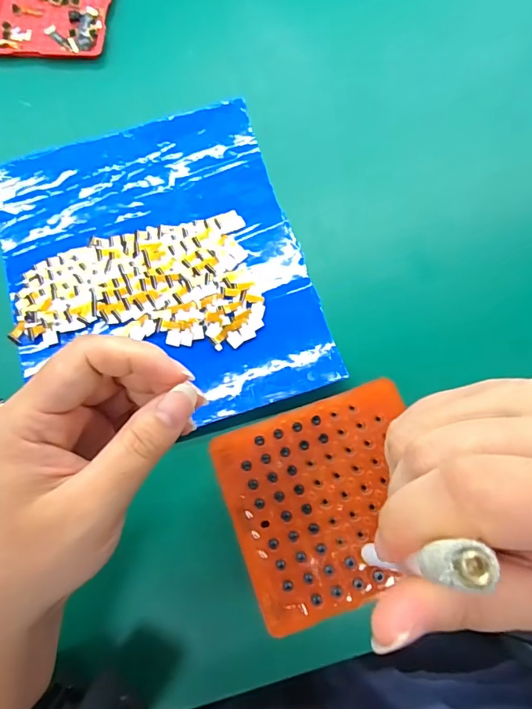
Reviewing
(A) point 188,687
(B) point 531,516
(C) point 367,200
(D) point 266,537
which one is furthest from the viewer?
(C) point 367,200

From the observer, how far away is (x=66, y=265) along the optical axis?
306 mm

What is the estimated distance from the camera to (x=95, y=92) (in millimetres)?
350

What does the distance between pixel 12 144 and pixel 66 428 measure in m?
0.277

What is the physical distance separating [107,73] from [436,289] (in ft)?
0.971

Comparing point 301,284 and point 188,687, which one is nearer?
point 188,687

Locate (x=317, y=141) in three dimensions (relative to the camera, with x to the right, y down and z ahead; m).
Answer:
(0.037, -0.155, 0.341)

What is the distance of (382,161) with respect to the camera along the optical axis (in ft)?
1.115

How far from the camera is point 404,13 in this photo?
0.377 metres

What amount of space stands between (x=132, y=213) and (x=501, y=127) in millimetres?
274

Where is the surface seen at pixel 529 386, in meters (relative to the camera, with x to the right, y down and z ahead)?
(0.080, 0.010, 0.143)

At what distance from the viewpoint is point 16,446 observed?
15.3 centimetres

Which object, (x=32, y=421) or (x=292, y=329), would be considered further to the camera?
(x=292, y=329)

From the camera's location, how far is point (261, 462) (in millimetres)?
200

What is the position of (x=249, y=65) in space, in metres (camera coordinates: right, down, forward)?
(-0.014, -0.219, 0.353)

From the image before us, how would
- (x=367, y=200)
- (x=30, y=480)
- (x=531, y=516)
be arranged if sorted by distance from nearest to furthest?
(x=531, y=516)
(x=30, y=480)
(x=367, y=200)

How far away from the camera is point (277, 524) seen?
19.2cm

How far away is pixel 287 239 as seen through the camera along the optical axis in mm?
314

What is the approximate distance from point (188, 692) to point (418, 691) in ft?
0.385

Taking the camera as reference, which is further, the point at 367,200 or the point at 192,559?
the point at 367,200

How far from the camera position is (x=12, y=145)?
33.9 cm

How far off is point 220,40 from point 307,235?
0.178 metres

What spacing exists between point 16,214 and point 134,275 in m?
0.104
